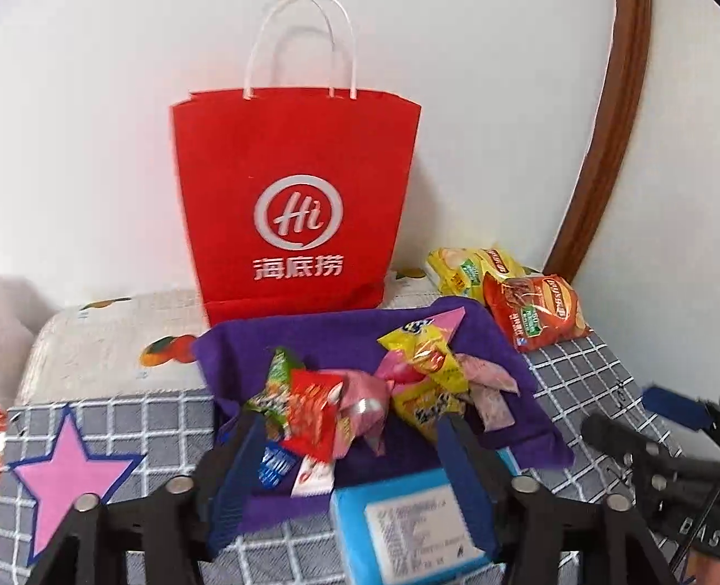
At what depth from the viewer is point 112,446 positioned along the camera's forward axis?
0.244 meters

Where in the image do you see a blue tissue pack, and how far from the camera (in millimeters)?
(414, 539), 186 millimeters

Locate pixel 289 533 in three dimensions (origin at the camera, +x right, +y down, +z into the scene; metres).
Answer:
(-0.057, 0.194, 0.222)

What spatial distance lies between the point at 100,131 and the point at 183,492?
41.7 centimetres

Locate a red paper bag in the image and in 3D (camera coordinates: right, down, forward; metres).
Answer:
(297, 206), at (-0.058, -0.082, 0.314)

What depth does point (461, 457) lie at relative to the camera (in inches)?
3.40

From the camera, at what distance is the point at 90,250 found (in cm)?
35.8

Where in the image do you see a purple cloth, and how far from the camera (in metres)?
[336, 345], 0.382 metres

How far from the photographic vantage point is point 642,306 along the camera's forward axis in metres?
0.492

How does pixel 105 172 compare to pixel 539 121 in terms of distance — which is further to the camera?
pixel 539 121

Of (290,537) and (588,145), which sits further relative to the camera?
(588,145)

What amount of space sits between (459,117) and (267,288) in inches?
13.90

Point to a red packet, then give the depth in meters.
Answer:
[311,408], 0.256 meters

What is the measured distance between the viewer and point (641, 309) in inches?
19.50

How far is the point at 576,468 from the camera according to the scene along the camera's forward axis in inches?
11.34

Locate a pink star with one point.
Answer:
(64, 478)

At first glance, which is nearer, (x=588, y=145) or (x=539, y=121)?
(x=539, y=121)

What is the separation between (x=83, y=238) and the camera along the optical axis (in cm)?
34.4

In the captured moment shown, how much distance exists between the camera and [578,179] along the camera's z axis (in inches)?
22.37

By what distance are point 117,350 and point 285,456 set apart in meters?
0.260

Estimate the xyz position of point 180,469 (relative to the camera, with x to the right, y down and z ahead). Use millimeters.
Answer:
(-164, 157, 246)

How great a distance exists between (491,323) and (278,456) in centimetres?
29.5
